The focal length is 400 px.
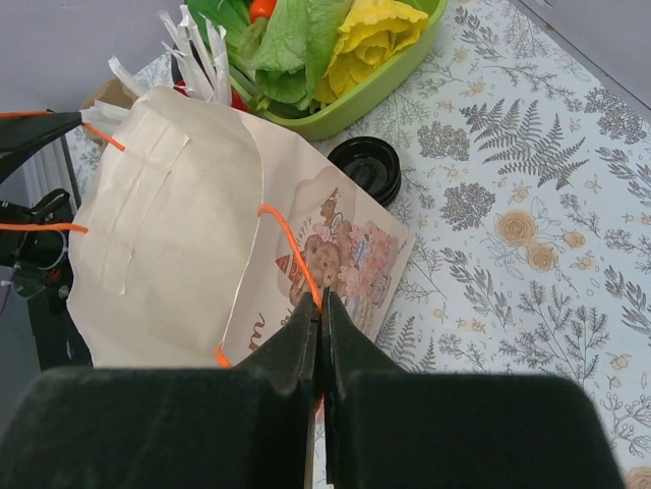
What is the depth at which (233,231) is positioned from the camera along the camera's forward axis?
0.730 ft

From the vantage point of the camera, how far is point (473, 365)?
41.2cm

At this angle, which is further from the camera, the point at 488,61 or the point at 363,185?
the point at 488,61

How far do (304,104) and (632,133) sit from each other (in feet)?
1.199

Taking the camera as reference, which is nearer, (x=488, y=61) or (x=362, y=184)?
(x=362, y=184)

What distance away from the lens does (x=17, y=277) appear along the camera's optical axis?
0.632 meters

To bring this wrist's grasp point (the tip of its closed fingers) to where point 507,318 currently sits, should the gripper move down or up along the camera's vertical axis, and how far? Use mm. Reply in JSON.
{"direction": "down", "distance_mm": 53}

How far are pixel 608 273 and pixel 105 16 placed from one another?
2.706 ft

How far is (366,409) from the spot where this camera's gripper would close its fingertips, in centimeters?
11.6

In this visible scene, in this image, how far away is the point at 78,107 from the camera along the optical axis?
2.545ft

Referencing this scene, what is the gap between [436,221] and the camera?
47.0 centimetres

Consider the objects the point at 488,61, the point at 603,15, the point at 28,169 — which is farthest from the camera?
the point at 28,169

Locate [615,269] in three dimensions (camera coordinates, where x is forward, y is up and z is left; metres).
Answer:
(0.399, -0.021, -0.293)

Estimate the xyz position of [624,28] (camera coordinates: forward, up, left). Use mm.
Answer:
(431, 240, -325)

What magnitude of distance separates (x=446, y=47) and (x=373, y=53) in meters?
0.133

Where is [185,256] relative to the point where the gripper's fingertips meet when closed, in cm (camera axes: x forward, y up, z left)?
(7.9, 1.5, 7.9)

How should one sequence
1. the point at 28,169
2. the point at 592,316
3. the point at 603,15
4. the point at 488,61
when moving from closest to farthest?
the point at 592,316 → the point at 603,15 → the point at 488,61 → the point at 28,169

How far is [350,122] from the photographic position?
0.528 meters

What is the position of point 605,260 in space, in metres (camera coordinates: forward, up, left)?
(0.405, -0.012, -0.286)

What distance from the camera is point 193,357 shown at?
0.218m

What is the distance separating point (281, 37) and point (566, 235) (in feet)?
1.219

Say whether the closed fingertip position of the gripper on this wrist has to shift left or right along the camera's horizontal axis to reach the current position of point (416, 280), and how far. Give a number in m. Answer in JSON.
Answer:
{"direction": "right", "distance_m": 0.105}

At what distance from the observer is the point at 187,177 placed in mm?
236

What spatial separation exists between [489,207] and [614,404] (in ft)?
0.745

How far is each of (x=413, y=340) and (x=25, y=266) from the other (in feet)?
1.885

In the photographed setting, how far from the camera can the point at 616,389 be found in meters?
0.369

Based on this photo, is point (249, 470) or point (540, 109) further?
point (540, 109)
